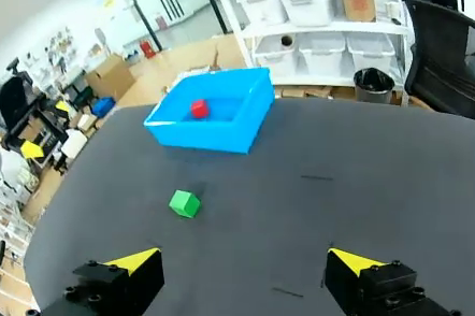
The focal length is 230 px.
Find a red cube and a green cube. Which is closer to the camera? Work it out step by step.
Red cube: pixel (200, 110), depth: about 46.5 cm
Green cube: pixel (184, 202), depth: about 32.0 cm
Compare the depths: 32.0 < 46.5
Closer to the camera: green cube
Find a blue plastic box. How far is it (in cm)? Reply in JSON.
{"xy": [239, 95], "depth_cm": 47.9}
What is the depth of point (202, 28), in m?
3.124
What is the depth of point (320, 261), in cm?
24.4
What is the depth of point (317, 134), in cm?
36.1
